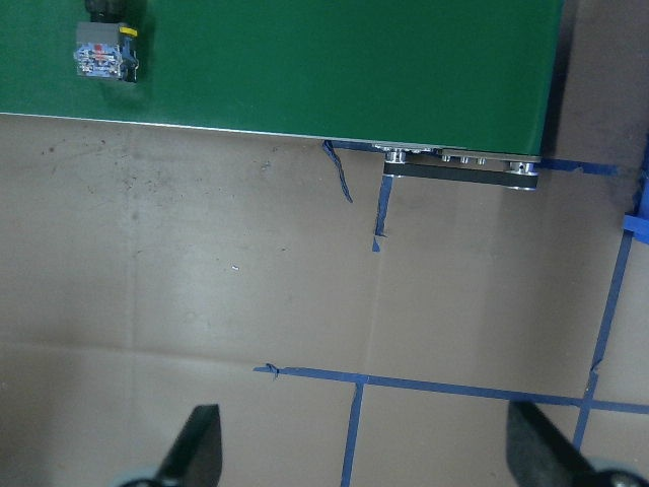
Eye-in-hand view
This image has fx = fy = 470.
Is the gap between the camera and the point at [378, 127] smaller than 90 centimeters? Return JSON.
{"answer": true}
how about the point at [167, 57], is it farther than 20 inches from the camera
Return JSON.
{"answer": false}
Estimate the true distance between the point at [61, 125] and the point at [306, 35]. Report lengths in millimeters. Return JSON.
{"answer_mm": 262}
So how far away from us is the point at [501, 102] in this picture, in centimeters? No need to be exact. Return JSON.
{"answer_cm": 37}
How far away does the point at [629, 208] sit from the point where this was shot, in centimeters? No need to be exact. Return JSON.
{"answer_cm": 45}
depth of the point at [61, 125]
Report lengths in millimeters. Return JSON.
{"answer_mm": 455}
